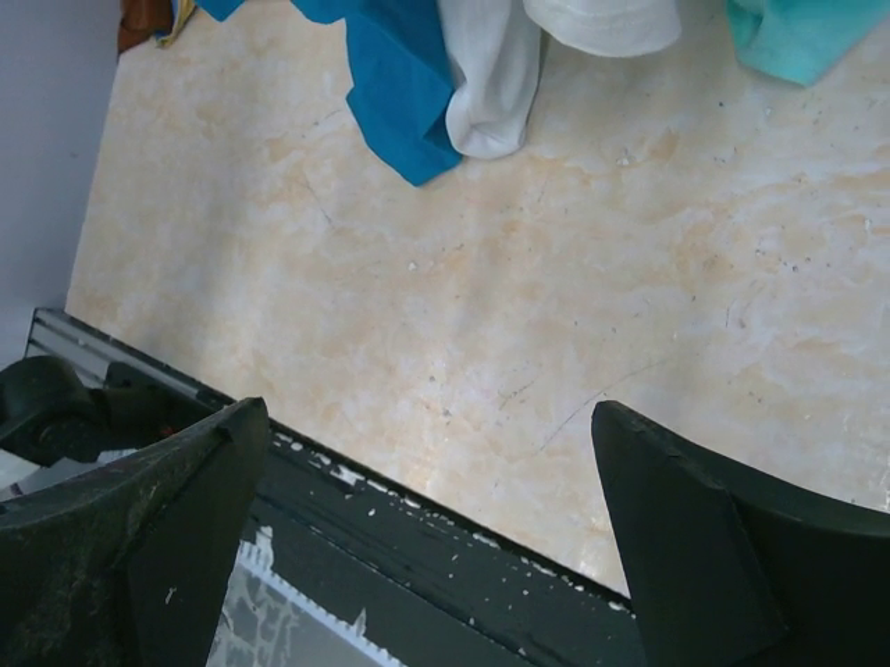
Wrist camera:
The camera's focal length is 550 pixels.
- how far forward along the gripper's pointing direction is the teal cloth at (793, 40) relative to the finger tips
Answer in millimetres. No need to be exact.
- Around 230 millimeters
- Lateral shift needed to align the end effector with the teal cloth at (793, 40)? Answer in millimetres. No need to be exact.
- 193 millimeters to the right
